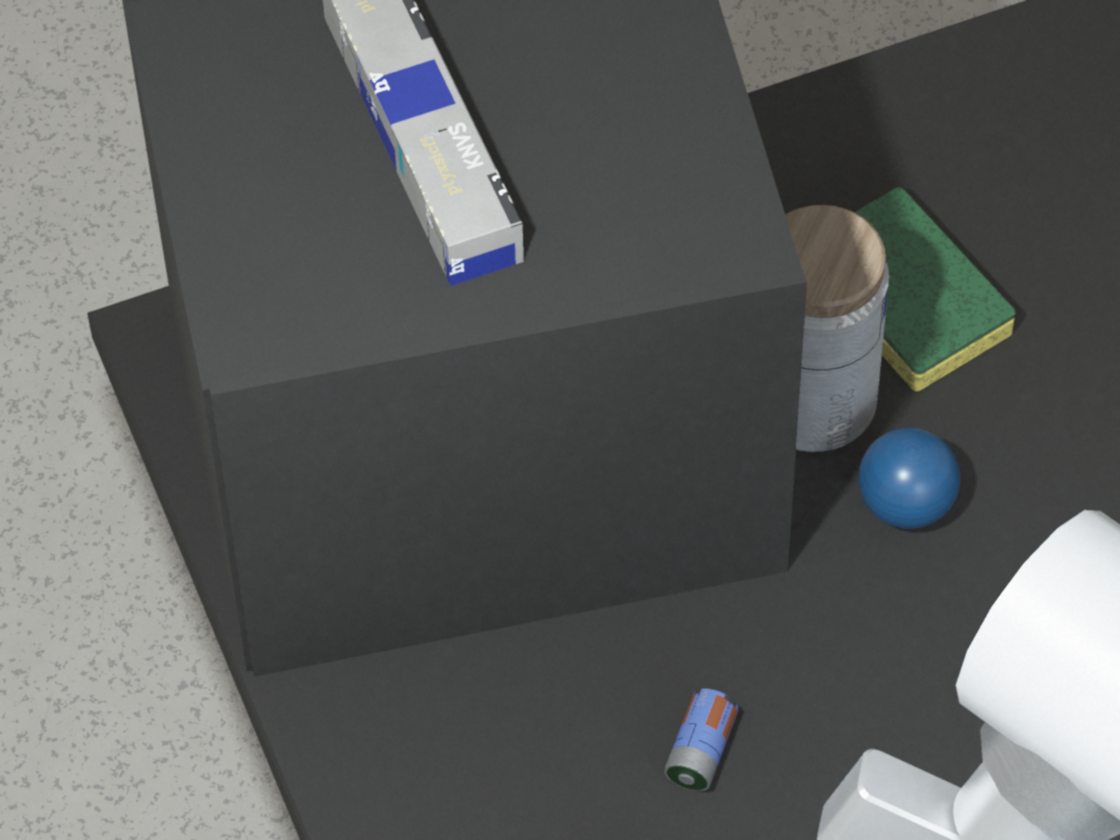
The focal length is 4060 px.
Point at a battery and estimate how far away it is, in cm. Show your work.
Pixel: (701, 739)
Edge pixels: (683, 787), (719, 691)
Apparent size = √((719 − 683)² + (787 − 691)²) = 103 px
True size ≈ 5.6 cm
Distance from the camera = focal length × true size ÷ apparent size = 4060 × 5.6 ÷ 103 = 220.7 cm
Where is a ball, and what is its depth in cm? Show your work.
Pixel: (909, 478)
Edge pixels: (873, 442), (944, 513)
Apparent size = √((944 − 873)² + (513 − 442)²) = 100 px
True size ≈ 5.6 cm
Distance from the camera = focal length × true size ÷ apparent size = 4060 × 5.6 ÷ 100 = 227.4 cm
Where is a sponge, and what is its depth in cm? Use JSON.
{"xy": [931, 295], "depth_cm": 234.9}
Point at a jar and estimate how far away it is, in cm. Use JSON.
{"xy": [839, 324], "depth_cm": 221.0}
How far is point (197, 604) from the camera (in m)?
2.968
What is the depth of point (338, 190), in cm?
207.4
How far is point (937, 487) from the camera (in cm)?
225.1
